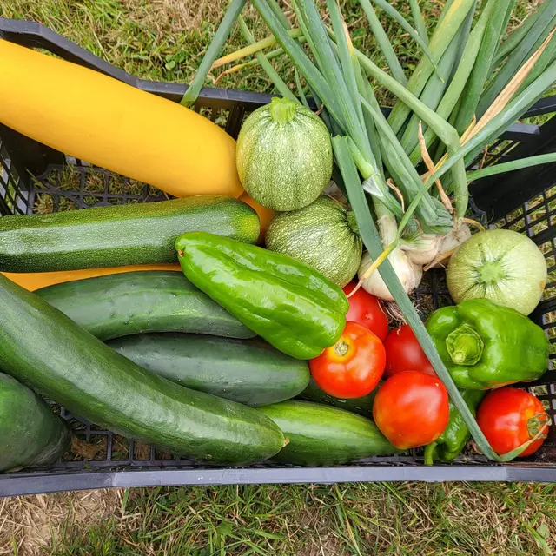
Quick one: point (142, 35) nearer the lens than the cucumber located at (142, 305)? (yes/no) no
Give the depth of the green bell pepper located at (266, 293) relative to the camera. 641 mm
How far back from the lens is the red tomato located at (350, 363)? 684 mm
Depth to the pale green round squash located at (284, 155), please. 651 mm
How far off is the green leafy stalk located at (400, 290) from whoever took this picture? 643 mm
Say the depth of point (79, 354). 581 mm
What is the direct line distance between the red tomato located at (350, 363) and the pale green round squash located at (284, 155)? 191 mm
Measure the straight-line distance from the cucumber located at (142, 305) to the green leafy stalk located at (400, 290). 215 mm
